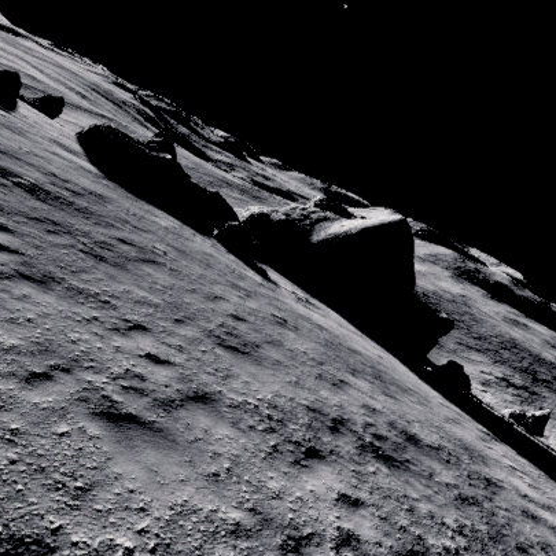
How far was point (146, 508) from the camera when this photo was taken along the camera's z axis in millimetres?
4944

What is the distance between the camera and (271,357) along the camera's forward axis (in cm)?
1072

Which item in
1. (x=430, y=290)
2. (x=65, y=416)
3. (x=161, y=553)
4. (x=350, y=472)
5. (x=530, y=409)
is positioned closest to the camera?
(x=161, y=553)

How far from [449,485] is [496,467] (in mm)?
3877

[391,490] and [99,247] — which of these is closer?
[391,490]

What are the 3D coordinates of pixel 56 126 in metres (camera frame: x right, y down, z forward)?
(-12.46, -8.43, 23.99)

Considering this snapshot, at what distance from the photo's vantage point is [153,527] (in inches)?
188

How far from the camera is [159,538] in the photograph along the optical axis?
15.4 feet

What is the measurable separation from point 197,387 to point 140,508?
299 centimetres

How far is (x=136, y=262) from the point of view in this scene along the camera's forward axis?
1169 centimetres

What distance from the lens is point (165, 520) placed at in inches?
194

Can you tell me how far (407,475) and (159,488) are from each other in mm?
5708

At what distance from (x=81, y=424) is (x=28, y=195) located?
8967 mm

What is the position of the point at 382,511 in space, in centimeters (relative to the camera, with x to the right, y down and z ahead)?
(173, 395, 742)

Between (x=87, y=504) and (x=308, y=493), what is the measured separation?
349 cm

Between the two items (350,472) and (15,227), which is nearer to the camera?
(350,472)

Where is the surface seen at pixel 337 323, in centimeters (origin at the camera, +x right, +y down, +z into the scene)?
(239, 194, 1861)

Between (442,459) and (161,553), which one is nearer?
(161,553)

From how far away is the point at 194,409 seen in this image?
7167mm

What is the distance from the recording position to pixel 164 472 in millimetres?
5583

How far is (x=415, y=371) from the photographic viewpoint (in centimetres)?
1967

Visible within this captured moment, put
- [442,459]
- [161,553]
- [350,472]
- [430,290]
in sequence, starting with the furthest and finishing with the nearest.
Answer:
[430,290] → [442,459] → [350,472] → [161,553]

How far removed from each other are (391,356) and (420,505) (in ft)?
37.6
